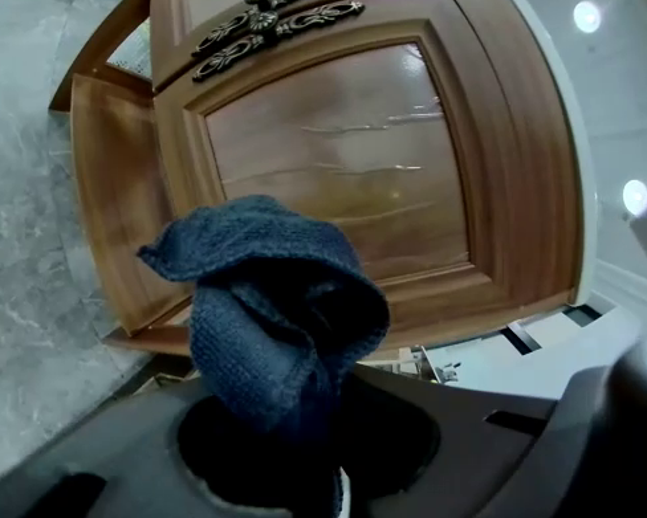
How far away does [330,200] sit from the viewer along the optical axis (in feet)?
0.468

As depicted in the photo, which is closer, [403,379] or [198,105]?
[403,379]

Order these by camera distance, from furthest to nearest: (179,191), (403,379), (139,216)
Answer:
1. (139,216)
2. (179,191)
3. (403,379)

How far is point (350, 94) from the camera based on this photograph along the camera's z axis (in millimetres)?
120

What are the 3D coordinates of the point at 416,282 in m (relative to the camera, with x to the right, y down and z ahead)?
(0.070, 0.018, 0.145)

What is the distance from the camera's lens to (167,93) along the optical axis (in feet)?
0.398

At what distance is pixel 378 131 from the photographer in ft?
0.411

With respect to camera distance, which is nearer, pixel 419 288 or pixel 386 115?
pixel 386 115

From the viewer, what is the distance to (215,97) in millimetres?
124

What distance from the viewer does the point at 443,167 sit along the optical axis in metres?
0.125

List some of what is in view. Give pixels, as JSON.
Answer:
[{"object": "cloth", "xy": [267, 309]}]

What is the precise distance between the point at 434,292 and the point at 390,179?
0.292 feet

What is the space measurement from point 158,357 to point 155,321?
0.144 m

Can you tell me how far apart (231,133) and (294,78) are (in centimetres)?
6.6

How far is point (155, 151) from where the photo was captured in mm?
357

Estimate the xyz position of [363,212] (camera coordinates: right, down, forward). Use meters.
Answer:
(0.029, -0.033, 0.141)

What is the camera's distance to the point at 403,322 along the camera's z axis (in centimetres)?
15.2

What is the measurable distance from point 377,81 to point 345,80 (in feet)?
0.075
